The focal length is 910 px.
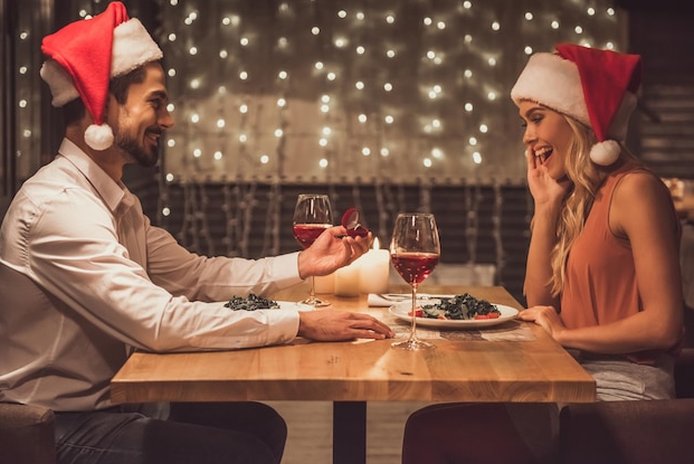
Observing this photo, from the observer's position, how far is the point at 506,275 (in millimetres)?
6387

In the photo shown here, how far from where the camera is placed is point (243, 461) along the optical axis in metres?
1.99

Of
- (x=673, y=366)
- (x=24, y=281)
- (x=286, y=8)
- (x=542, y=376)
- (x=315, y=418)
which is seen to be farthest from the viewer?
(x=286, y=8)

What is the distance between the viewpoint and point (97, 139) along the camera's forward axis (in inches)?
86.5

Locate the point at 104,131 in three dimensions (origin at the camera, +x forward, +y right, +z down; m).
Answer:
(2.21, -0.59, -0.24)

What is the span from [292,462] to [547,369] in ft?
6.85

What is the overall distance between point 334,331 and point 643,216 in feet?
2.76

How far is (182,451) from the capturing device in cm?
196

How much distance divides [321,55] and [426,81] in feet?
2.39

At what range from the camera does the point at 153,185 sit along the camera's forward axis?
631cm

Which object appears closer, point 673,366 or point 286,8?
point 673,366

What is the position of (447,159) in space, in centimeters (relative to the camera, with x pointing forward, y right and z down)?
(625, 69, -50)

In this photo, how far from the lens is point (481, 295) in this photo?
2.60 metres

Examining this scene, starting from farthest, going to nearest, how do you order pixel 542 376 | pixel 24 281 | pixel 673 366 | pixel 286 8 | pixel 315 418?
pixel 286 8 → pixel 315 418 → pixel 673 366 → pixel 24 281 → pixel 542 376

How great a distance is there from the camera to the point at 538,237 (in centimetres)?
263

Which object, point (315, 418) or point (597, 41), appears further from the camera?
point (597, 41)

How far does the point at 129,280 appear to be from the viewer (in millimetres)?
1890

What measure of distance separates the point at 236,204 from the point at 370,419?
2.52 meters

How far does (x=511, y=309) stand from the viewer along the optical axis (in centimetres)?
224

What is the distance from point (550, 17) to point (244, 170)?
2.32 metres

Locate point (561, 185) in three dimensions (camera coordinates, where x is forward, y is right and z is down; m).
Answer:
(2.61, 0.61, -0.13)

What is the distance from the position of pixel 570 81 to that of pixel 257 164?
12.9 feet

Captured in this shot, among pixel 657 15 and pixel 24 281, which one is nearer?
pixel 24 281
